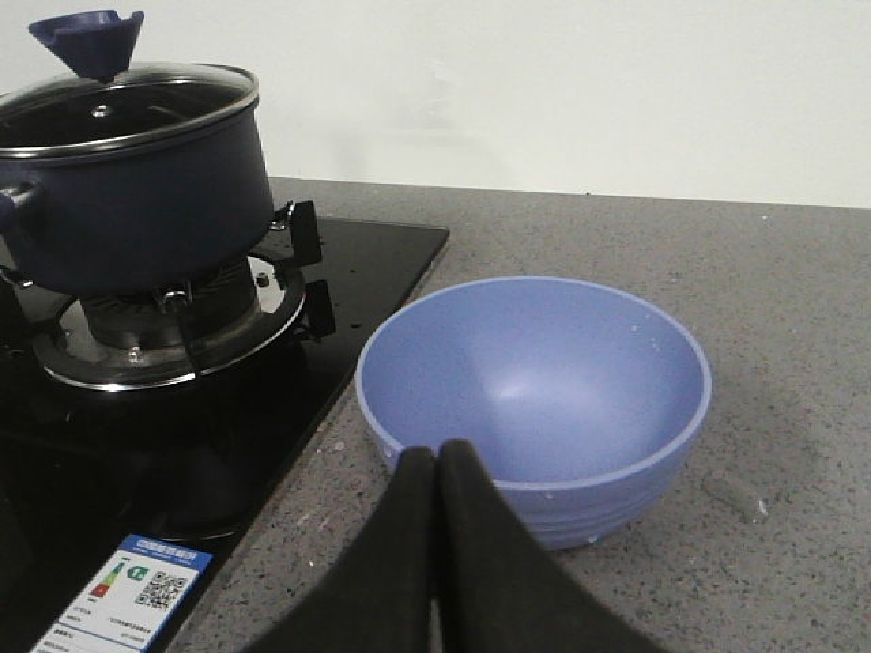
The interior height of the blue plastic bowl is 0.067 m.
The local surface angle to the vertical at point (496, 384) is 35 deg.
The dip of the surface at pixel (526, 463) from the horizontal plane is 1 deg.
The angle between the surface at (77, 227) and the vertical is 2 deg.
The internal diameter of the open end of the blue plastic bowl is 0.144 m.
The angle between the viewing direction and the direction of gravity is 57 deg.
